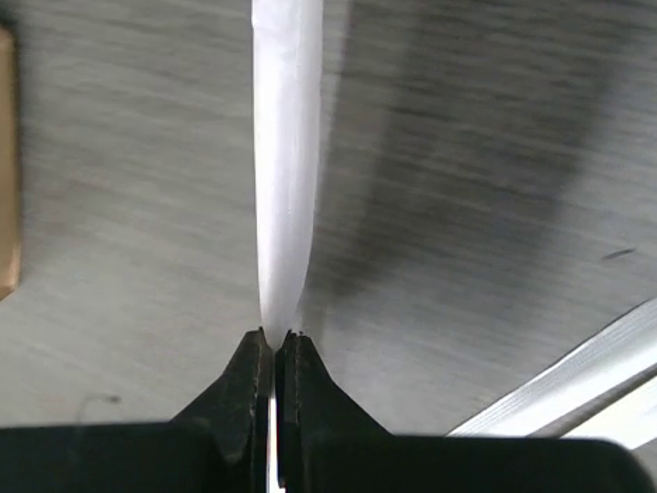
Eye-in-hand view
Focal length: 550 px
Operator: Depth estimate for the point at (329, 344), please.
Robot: 6.4 in
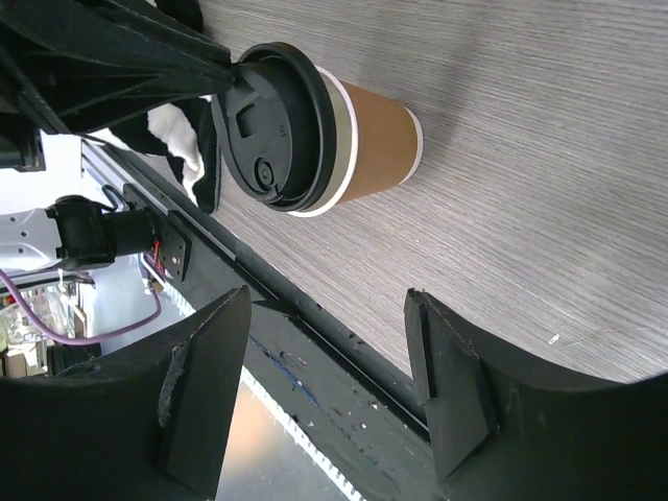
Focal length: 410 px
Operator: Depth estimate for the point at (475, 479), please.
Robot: 3.2 in
